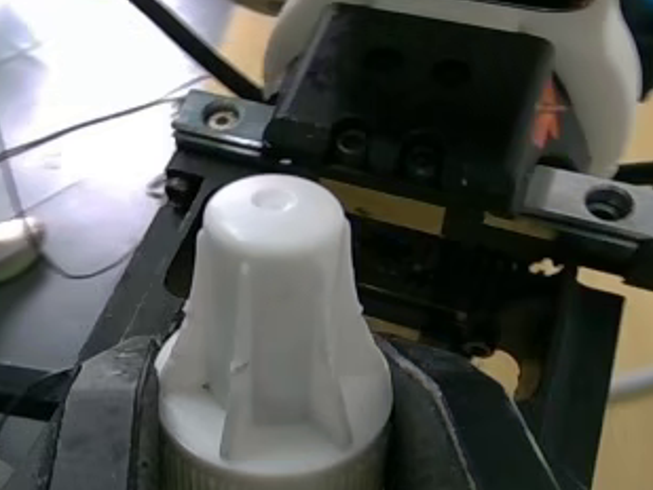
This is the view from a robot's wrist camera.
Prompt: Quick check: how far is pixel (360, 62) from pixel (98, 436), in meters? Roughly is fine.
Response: Roughly 0.08 meters.

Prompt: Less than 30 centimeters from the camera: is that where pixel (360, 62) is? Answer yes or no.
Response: yes

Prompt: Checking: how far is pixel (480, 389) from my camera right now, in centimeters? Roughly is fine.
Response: 8 centimeters.

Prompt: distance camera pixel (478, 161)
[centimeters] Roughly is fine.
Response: Roughly 12 centimeters.

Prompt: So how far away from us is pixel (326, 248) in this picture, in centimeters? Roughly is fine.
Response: I'd estimate 8 centimeters.

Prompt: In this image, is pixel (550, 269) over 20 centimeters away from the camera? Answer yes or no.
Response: no

